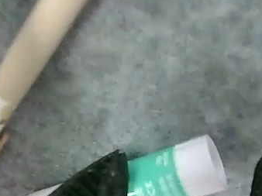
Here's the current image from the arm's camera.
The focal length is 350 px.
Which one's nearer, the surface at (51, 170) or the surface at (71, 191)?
The surface at (71, 191).
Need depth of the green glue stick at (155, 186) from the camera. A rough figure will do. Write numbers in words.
Thirteen centimetres.
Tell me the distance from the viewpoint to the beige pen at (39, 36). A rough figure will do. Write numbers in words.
Eleven centimetres.
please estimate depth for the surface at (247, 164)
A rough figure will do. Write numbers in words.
Thirteen centimetres.
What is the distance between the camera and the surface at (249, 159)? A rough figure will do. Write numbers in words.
Thirteen centimetres.
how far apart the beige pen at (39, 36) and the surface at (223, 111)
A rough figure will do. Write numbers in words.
Six centimetres.
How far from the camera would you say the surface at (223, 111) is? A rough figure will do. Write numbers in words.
Twelve centimetres.
